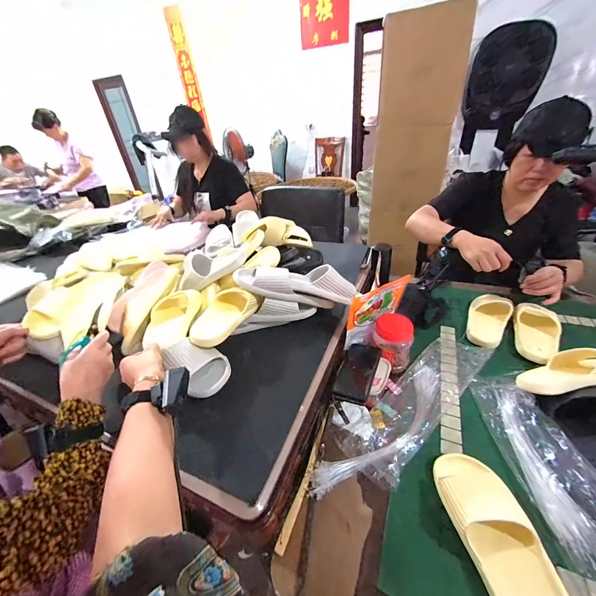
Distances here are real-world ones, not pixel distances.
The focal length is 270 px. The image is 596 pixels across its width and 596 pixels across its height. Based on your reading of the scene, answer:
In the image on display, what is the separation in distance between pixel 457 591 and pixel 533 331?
2.148ft

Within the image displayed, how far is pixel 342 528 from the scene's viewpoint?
17.95 inches

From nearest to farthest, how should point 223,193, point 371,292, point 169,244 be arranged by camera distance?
point 371,292 < point 169,244 < point 223,193

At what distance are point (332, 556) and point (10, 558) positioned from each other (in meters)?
0.437

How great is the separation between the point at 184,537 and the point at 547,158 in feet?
3.888

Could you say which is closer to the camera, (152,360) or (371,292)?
(152,360)

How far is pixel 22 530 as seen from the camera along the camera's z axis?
37.0cm

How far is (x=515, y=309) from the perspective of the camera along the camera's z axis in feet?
2.656

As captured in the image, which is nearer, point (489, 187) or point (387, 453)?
point (387, 453)

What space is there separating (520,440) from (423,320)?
0.405 metres

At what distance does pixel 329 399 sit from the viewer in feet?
2.036

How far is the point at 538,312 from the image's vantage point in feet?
2.530

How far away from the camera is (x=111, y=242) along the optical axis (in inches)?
49.28

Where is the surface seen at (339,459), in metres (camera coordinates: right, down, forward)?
(0.081, 0.319, 0.533)

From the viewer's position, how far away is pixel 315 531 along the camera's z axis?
453mm

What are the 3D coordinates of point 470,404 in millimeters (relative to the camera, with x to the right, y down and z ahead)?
(388, 240, 609)

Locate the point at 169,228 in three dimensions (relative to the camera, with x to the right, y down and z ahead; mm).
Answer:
(-652, -354, 1367)

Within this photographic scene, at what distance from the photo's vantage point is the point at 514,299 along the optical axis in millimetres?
934

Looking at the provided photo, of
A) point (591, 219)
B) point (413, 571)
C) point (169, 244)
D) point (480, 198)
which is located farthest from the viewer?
point (591, 219)

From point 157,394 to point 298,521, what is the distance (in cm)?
32.4

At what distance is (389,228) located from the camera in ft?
6.880

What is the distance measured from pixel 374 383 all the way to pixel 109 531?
0.496 m

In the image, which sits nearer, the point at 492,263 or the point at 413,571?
the point at 413,571
